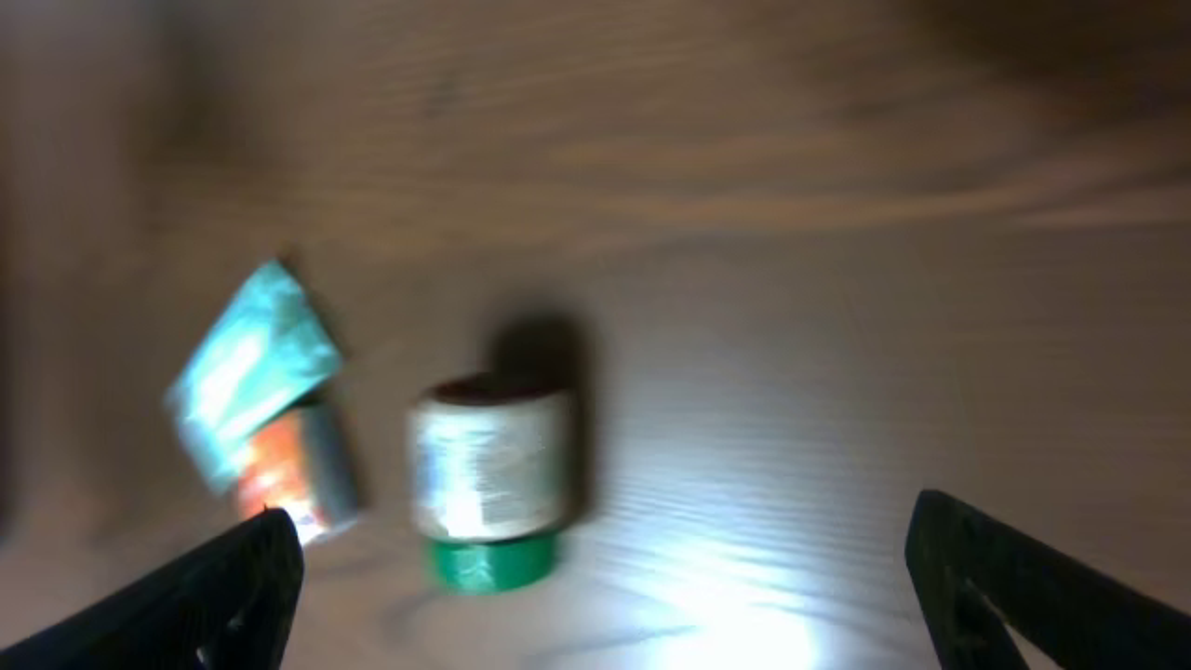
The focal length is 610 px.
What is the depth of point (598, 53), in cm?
28.2
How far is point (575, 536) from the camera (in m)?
0.307
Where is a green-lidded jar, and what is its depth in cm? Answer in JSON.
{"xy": [490, 417], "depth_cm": 26.5}
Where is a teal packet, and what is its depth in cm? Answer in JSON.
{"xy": [267, 356], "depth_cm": 34.5}
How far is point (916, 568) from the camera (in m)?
0.093
